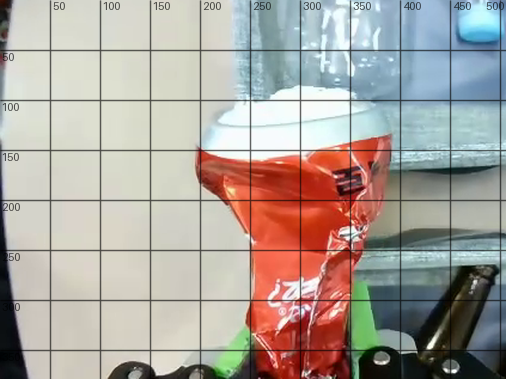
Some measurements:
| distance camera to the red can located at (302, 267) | 11 centimeters |
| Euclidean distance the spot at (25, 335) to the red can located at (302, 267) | 44 centimeters |
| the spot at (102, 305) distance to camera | 39 centimeters |
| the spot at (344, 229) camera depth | 11 centimeters |
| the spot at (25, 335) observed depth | 43 centimeters |
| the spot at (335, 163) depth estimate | 10 centimeters |
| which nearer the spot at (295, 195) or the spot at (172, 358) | The spot at (295, 195) |
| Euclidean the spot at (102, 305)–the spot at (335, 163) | 35 centimeters |
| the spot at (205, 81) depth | 35 centimeters |
